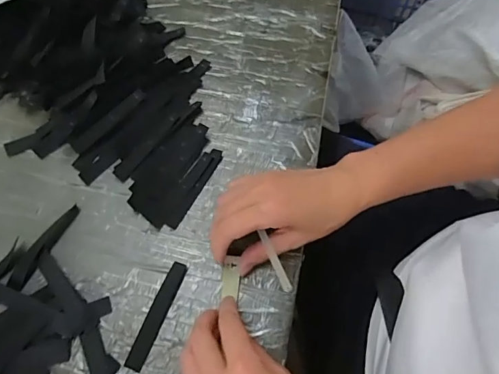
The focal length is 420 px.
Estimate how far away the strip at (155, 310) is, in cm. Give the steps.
Edge pixels: (181, 263), (131, 370)
Real size ≈ 10.5 cm
Size in the image = √((181 - 131)² + (370 - 263)²) = 118 px
Distance from the camera = focal length × real size / size in the image = 420 × 10.5 / 118 = 37.4 cm
